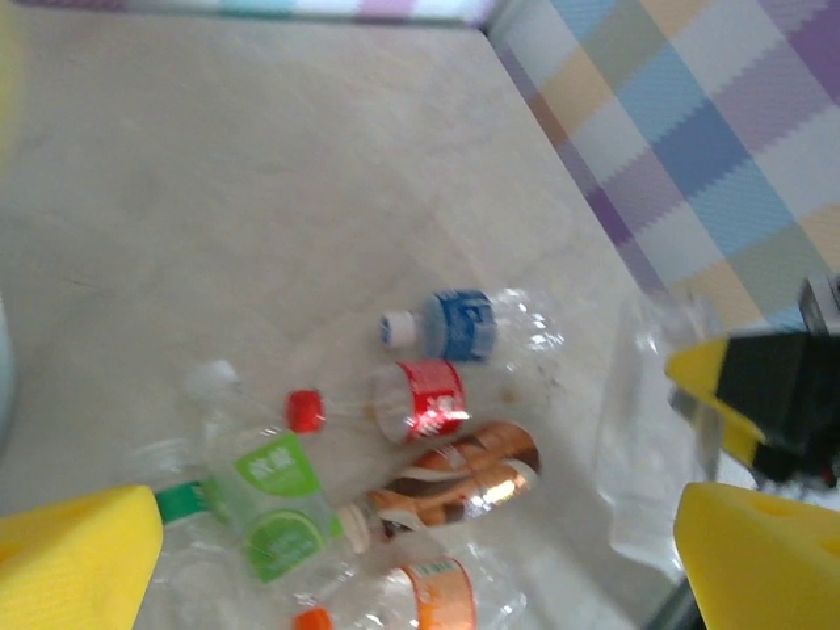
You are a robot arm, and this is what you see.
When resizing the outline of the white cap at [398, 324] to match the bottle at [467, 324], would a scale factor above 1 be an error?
no
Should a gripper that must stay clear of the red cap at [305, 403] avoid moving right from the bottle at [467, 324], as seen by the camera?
no
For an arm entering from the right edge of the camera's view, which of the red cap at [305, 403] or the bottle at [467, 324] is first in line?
the bottle
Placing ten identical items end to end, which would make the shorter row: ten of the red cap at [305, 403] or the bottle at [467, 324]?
the red cap
